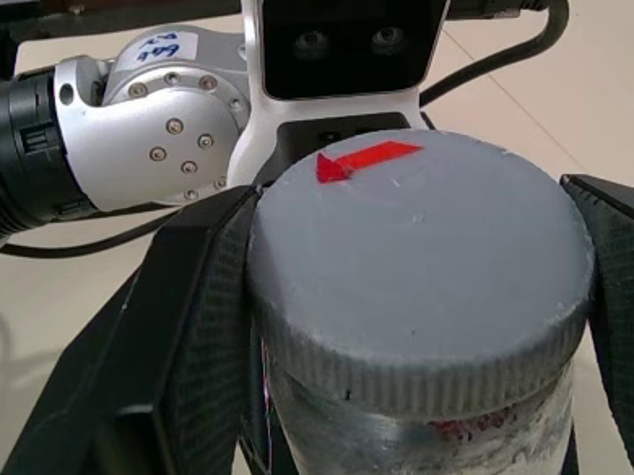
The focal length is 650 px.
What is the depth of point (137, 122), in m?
0.21
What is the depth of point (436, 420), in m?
0.08
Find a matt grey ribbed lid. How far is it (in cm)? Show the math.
Pixel: (423, 283)
Edges: (251, 250), (587, 298)
Size in the image = √((587 - 251)² + (298 - 250)²) = 339 px
Actual size ≈ 4.5 cm
Depth = focal length · actual size / size in the image = 650 · 4.5 / 339 = 8.6 cm
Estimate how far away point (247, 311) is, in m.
0.09
